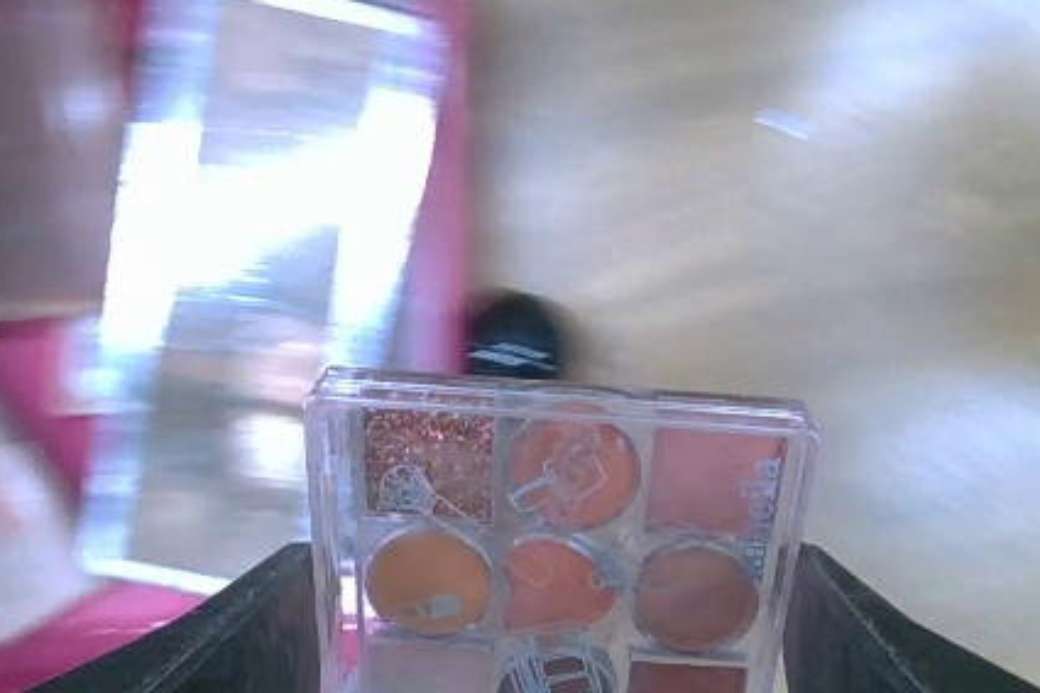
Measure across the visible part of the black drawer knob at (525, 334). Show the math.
Physical size ≈ 2.5 cm
Opposite edges: (466, 334), (573, 334)
Size in the image = 573 - 466 = 107 px
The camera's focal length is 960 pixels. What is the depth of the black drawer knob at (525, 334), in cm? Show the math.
Distance from the camera = focal length * physical size / size in the image = 960 * 2.5 / 107 = 22.4 cm
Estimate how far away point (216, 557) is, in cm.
21.1
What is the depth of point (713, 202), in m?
0.238
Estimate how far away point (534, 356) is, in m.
0.213
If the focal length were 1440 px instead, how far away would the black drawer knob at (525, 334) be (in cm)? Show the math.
Distance from the camera = focal length * physical size / size in the image = 1440 * 2.5 / 107 = 33.6 cm
